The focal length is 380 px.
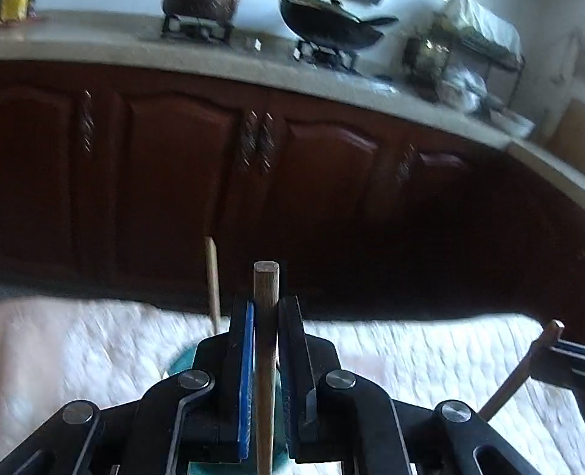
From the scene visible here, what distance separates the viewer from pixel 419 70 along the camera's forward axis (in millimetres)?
1339

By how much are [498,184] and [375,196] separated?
0.429 metres

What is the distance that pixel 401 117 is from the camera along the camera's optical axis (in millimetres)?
923

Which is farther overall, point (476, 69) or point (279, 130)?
point (476, 69)

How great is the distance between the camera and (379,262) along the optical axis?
120.5cm

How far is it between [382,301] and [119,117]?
3.440 ft

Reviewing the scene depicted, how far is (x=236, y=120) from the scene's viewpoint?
32.95 inches

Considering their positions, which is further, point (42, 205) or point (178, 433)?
point (42, 205)

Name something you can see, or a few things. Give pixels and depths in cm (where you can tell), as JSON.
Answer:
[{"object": "white quilted cloth", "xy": [72, 357], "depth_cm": 33.3}, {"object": "brown wooden chopstick", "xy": [265, 405], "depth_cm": 12.6}, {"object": "teal holder", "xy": [234, 473]}, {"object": "wok", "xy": [331, 19], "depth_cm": 87.5}]

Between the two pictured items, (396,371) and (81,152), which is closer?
(396,371)

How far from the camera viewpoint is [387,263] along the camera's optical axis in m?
1.216

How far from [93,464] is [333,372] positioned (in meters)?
0.057

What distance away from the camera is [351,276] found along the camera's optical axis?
121.4cm

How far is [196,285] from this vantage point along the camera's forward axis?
3.610 ft

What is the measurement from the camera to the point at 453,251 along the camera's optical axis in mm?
1249

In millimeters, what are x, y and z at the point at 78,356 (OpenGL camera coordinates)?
(-222, -129, -337)

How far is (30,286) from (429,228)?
50.93 inches

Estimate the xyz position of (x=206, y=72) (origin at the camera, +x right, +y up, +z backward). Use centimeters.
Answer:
(-18.2, 35.7, -74.0)
